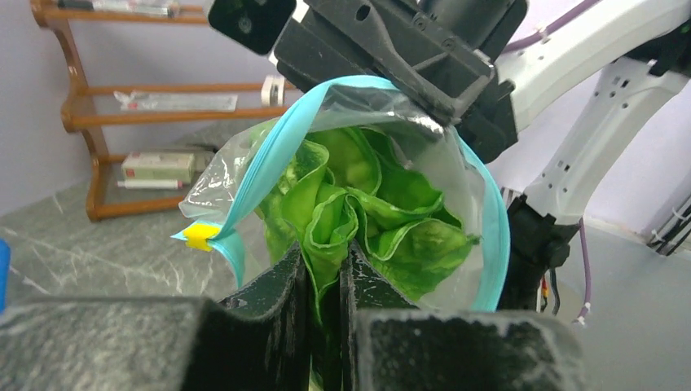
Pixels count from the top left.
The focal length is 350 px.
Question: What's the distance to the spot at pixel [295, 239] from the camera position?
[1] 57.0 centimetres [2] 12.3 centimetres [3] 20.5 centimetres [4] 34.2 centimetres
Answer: 2

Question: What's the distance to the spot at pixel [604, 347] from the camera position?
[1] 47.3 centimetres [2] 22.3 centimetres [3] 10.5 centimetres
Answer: 1

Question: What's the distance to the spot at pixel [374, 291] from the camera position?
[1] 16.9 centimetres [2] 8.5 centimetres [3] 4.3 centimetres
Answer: 2

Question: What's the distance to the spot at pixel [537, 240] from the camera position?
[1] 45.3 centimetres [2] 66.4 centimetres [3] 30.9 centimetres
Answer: 1

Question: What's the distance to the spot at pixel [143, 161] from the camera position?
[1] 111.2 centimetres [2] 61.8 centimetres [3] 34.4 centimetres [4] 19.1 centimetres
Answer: 2

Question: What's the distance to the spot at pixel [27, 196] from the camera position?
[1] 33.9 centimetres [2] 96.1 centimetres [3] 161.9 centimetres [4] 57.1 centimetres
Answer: 4

